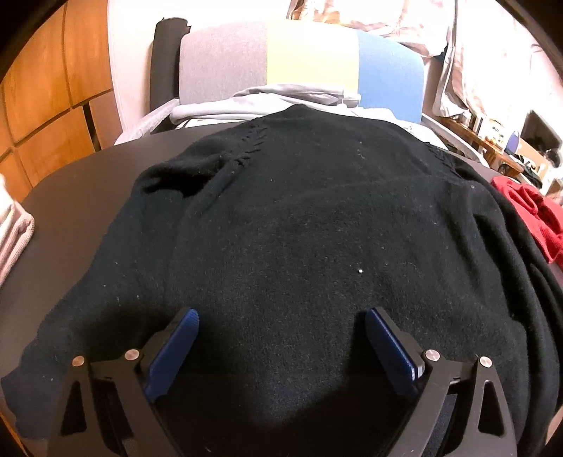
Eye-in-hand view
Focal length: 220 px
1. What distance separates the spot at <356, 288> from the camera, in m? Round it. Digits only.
0.13
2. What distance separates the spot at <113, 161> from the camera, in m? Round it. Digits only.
0.28
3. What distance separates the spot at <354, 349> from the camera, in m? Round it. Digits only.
0.10
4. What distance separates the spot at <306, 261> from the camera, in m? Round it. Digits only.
0.14
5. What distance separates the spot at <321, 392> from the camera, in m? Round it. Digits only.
0.09
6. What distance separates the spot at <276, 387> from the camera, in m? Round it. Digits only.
0.10
